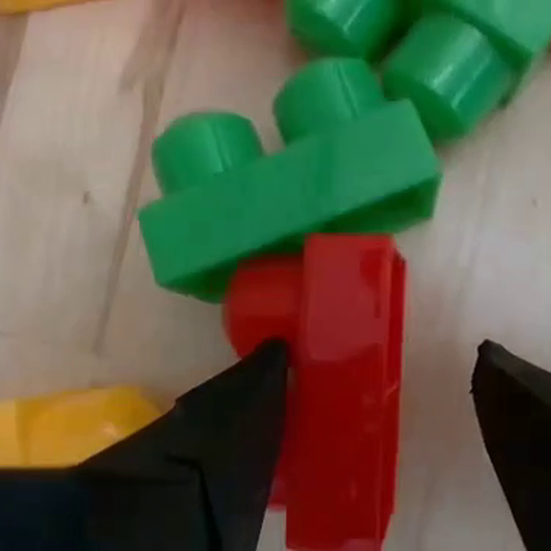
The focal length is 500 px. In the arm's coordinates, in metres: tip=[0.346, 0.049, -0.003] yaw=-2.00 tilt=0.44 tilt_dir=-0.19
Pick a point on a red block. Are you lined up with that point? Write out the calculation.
Red block: at (343, 368)
Going straight down, the gripper lands at: (385, 361)
Error right in the picture ≈ -0.006 m
Error up in the picture ≈ 0.002 m
Picture right, in the arm's axes = (cos(yaw), sin(yaw)) = (cos(-2.00), sin(-2.00)) = (-0.416, -0.909)
Picture up, in the arm's axes = (-sin(yaw), cos(yaw)) = (0.909, -0.416)
Move = error right · picture right + error up · picture up = -0.006 · (-0.416, -0.909) + 0.002 · (0.909, -0.416) = (0.004, 0.005) m
Goal = tip + move = (0.346, 0.049) + (0.004, 0.005) = (0.350, 0.054) m
Distance to move = √(0.004² + 0.005²) = 0.006 m
Lined up (within 0.02 m)? 0.006 < 0.02, so yes
